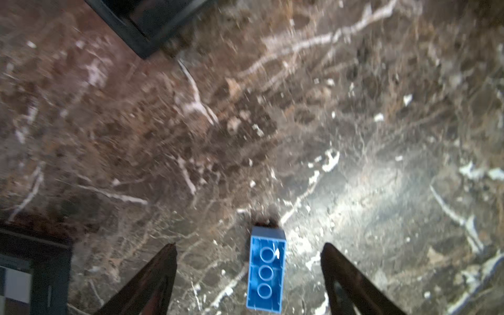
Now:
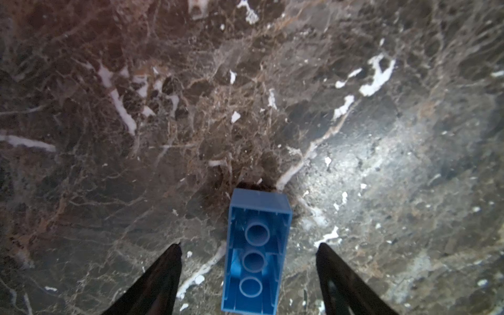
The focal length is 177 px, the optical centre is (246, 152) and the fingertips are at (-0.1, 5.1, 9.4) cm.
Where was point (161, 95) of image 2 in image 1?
[211, 172]
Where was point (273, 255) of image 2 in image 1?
[278, 270]
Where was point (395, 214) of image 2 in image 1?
[356, 243]
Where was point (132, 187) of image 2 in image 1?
[189, 226]
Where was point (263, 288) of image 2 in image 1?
[272, 292]
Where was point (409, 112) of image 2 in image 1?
[352, 179]
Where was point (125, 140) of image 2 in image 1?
[188, 197]
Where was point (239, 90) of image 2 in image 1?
[254, 169]
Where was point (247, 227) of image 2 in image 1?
[261, 250]
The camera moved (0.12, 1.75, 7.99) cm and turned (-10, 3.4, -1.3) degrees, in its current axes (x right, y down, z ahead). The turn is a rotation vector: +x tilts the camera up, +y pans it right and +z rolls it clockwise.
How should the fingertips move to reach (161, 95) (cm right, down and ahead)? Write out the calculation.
In image 1: (211, 172)
Lens distortion: small, but non-square pixels can throw off triangulation
Depth by eye ≈ 10.3 cm
Right of the camera ≈ -5.0 cm
Down from the camera ≈ -3.1 cm
Offset = (right, down, depth) - fingertips = (-5.0, -3.1, 10.3) - (-0.1, 5.1, 9.4) = (-4.9, -8.2, 0.9) cm
Would closing now pinch that exact spot? no
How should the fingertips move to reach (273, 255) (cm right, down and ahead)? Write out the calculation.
In image 1: (278, 270)
Lens distortion: small, but non-square pixels can throw off triangulation
Depth by eye ≈ 10.5 cm
Right of the camera ≈ 1.6 cm
Down from the camera ≈ 5.8 cm
Offset = (right, down, depth) - fingertips = (1.6, 5.8, 10.5) - (-0.1, 5.1, 9.4) = (1.7, 0.7, 1.1) cm
Would closing now pinch that exact spot? maybe
